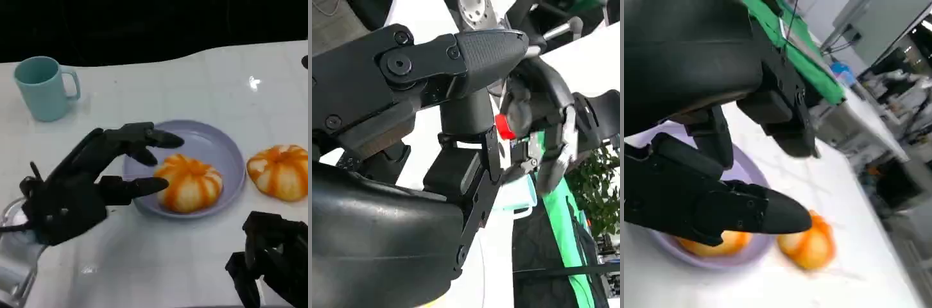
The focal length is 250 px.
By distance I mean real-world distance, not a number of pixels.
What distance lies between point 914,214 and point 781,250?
10.148 ft

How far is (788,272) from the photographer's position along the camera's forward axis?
33.1cm

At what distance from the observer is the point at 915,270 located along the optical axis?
2375mm

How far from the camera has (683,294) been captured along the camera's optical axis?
223mm

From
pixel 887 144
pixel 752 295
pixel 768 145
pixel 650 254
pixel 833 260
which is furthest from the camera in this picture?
pixel 887 144

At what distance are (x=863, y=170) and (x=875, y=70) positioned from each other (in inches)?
38.06

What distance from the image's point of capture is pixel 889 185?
7.491ft

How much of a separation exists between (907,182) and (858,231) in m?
1.858

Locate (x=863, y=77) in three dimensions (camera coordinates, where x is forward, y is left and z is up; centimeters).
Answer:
(246.9, -82.3, 73.7)

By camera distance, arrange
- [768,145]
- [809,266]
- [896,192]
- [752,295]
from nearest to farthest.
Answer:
[752,295] < [809,266] < [768,145] < [896,192]

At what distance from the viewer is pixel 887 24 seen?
1217 mm

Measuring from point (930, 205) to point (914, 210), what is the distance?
179 mm

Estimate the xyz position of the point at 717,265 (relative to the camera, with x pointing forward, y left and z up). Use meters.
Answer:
(0.233, 0.056, -0.105)

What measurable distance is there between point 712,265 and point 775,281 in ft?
0.355

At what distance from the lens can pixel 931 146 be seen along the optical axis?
4.074 metres

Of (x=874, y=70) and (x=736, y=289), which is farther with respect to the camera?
(x=874, y=70)

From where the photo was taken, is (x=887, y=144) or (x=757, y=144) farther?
(x=887, y=144)

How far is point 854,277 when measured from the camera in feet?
1.416

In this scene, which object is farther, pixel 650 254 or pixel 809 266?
pixel 809 266

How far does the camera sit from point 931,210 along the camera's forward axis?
9.337 feet

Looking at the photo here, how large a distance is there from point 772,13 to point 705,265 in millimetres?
979

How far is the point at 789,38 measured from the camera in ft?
2.958

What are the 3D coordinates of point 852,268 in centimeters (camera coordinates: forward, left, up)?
(44.4, -12.9, -20.1)
